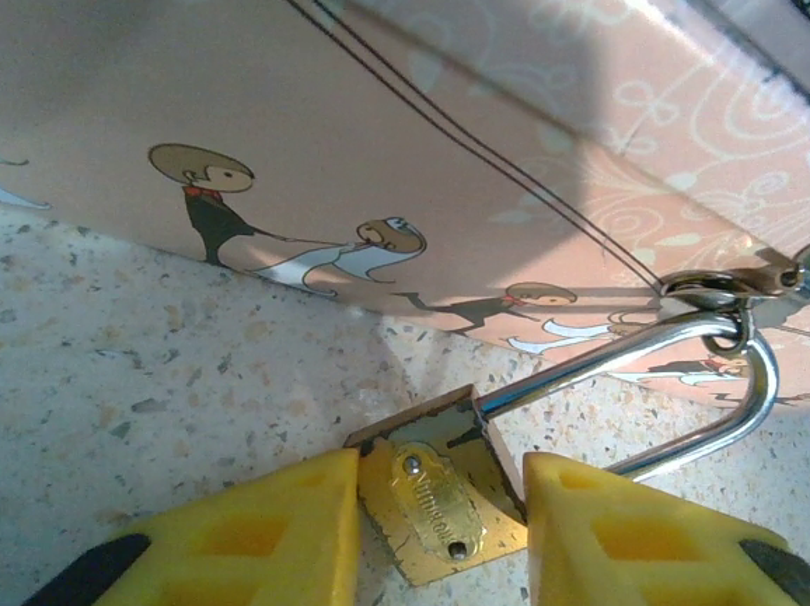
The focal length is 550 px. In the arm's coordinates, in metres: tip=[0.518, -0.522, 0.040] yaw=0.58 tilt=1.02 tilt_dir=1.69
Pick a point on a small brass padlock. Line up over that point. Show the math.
Small brass padlock: pixel (430, 504)
Going straight down, the gripper lands at: (440, 482)
Gap right in the image ≈ 0.001 m
Gap up in the image ≈ -0.004 m
Image right, in the arm's axes = (cos(yaw), sin(yaw)) = (cos(0.58), sin(0.58)) = (0.836, 0.548)
Image up, in the arm's axes = (-sin(yaw), cos(yaw)) = (-0.548, 0.836)
Move = gap right · image right + gap up · image up = 0.001 · (0.836, 0.548) + (-0.004) · (-0.548, 0.836) = (0.003, -0.003) m
Goal = tip + move = (0.518, -0.522) + (0.003, -0.003) = (0.521, -0.525) m
Length of the move = √(0.003² + (-0.003)²) = 0.004 m
Lined up already (within 0.02 m)? 0.004 < 0.02, so yes
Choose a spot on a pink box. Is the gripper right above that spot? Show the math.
Pink box: pixel (405, 115)
Going straight down, the gripper lands at: (440, 482)
Gap right in the image ≈ -0.034 m
Gap up in the image ≈ 0.033 m
Image right, in the arm's axes = (cos(yaw), sin(yaw)) = (cos(0.58), sin(0.58)) = (0.836, 0.548)
Image up, in the arm's axes = (-sin(yaw), cos(yaw)) = (-0.548, 0.836)
Move = gap right · image right + gap up · image up = -0.034 · (0.836, 0.548) + 0.033 · (-0.548, 0.836) = (-0.047, 0.009) m
Goal = tip + move = (0.518, -0.522) + (-0.047, 0.009) = (0.471, -0.513) m
Length of the move = √((-0.047)² + 0.009²) = 0.048 m
Lined up (within 0.02 m)? 0.048 ≥ 0.02, so no
